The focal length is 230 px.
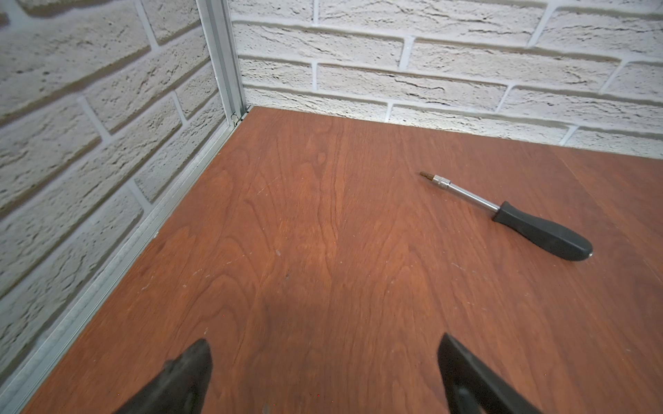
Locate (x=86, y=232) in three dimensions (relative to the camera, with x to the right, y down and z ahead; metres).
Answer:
(-0.233, 0.017, 0.226)

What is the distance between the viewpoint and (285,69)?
40.2 centimetres

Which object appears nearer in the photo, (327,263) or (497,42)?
(327,263)

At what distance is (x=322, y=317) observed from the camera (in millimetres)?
198

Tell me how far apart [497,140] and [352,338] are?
40.6cm

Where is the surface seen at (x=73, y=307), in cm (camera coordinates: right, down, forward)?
(-24.4, 8.5, 22.3)

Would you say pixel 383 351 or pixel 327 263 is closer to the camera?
pixel 383 351

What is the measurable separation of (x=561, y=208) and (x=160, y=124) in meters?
0.516

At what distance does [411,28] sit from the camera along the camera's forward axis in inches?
13.61

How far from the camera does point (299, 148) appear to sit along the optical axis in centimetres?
36.0

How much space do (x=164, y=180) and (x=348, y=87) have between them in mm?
320

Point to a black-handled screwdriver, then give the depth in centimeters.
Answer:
(538, 233), 24.8 centimeters

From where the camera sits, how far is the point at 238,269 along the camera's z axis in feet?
0.734

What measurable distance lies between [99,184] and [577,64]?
648mm

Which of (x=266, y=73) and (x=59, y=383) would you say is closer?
(x=59, y=383)

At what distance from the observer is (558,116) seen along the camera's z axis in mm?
404

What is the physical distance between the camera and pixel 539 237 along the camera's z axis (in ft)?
0.819

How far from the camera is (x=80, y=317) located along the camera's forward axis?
8.45 inches
